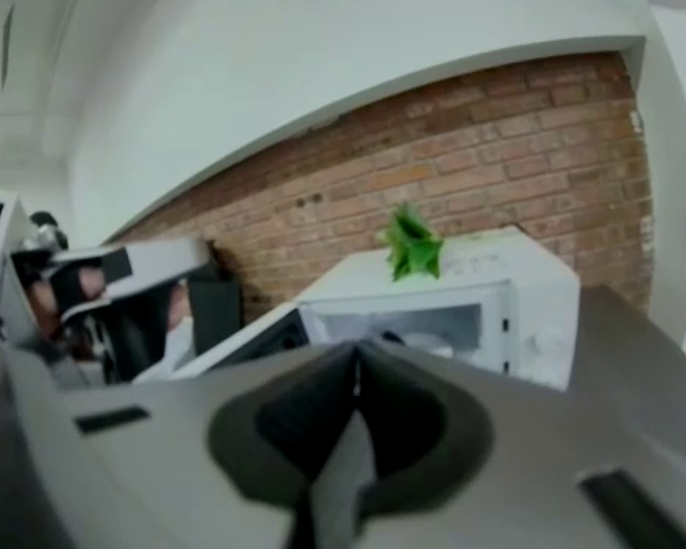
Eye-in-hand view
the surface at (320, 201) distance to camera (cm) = 76
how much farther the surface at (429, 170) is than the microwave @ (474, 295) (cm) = 29
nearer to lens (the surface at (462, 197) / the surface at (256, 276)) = surface at (462, 197)
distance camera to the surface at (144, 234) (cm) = 143
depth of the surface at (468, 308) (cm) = 54
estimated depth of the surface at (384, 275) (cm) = 43
